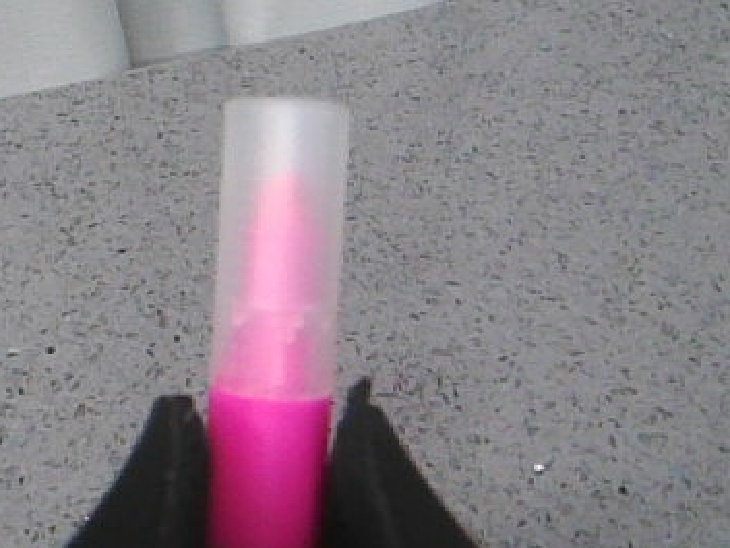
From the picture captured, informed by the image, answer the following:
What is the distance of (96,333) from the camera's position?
0.954ft

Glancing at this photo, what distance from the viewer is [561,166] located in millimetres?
344

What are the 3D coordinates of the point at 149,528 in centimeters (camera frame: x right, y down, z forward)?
(-1.8, 2.1, 8.5)

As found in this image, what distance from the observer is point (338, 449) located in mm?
103

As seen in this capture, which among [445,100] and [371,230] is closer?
[371,230]

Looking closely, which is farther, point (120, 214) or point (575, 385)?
point (120, 214)

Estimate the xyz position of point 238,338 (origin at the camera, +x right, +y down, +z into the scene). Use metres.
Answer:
(-0.013, 0.007, 0.108)

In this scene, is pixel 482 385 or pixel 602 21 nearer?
pixel 482 385

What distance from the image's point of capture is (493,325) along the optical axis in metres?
0.299

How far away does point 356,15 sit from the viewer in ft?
1.297

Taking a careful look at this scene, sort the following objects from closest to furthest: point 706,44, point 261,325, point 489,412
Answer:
point 261,325 → point 489,412 → point 706,44

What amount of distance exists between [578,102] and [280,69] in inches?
4.24

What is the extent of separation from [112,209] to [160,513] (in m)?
0.248

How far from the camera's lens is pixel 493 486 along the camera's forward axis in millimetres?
266

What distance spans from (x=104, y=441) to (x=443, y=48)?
0.200m

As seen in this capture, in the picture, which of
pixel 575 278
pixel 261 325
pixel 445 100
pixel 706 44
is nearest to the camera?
pixel 261 325

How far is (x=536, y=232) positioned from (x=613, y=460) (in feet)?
0.261

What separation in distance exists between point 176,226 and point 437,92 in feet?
0.364

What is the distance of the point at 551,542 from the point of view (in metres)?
0.257

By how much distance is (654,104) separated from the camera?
36.6cm

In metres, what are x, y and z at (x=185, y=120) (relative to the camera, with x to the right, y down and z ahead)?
(-0.063, -0.054, 0.352)

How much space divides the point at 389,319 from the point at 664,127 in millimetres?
129

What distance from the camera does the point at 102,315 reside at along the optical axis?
295mm
